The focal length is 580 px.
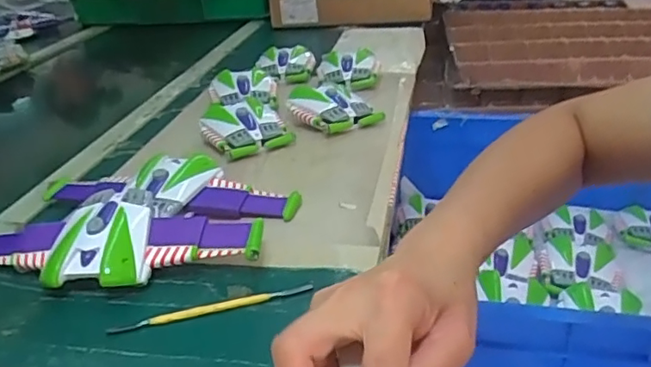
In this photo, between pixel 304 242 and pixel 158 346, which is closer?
pixel 158 346

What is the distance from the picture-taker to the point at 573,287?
29.50 inches

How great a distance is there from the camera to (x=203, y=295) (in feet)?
1.637

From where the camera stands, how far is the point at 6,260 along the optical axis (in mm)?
548

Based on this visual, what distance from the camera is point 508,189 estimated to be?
0.352 meters

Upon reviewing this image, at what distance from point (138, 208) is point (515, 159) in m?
0.350

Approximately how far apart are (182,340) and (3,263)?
22.2 centimetres

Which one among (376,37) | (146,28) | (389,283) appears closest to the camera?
(389,283)

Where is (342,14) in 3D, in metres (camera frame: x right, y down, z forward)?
(0.038, -0.378, 1.288)

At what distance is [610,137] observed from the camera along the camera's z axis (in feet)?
1.210

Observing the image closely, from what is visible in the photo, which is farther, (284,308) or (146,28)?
(146,28)

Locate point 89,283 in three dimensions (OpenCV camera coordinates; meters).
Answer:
(-0.209, 0.088, 0.513)

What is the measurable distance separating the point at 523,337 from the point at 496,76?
726mm

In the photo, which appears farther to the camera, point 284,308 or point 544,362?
point 544,362

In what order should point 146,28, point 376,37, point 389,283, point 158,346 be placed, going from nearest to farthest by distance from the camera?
1. point 389,283
2. point 158,346
3. point 376,37
4. point 146,28

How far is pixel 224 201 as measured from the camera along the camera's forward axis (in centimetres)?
60.1

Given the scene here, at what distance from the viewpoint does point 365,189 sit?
0.627 m

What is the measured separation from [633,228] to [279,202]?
570 mm

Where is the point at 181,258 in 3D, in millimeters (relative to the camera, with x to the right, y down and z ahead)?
(-128, 67, 512)

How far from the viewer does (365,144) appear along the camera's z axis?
0.737 meters

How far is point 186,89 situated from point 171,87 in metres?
0.025

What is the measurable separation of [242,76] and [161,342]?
52.8 cm

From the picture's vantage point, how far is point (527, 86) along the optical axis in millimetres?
1126
